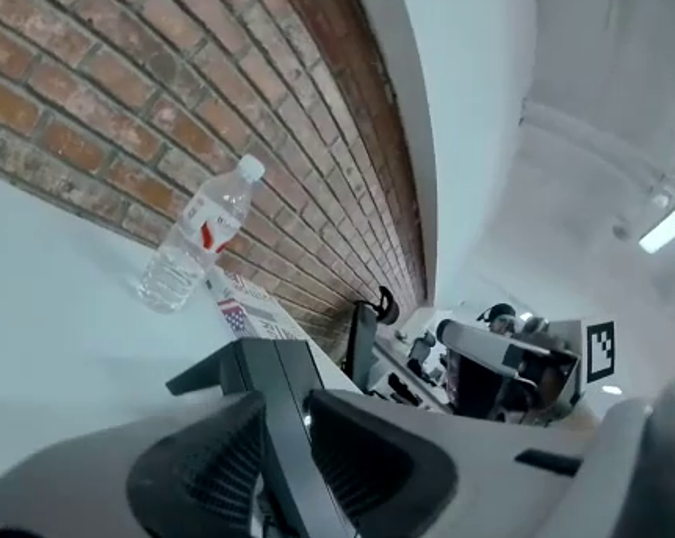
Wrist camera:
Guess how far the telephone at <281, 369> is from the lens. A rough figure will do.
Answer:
Roughly 177 mm
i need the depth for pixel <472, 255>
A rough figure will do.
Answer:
Roughly 2018 mm
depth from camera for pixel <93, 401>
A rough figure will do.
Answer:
Roughly 99 mm
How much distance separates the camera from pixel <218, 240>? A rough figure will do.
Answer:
Roughly 251 mm
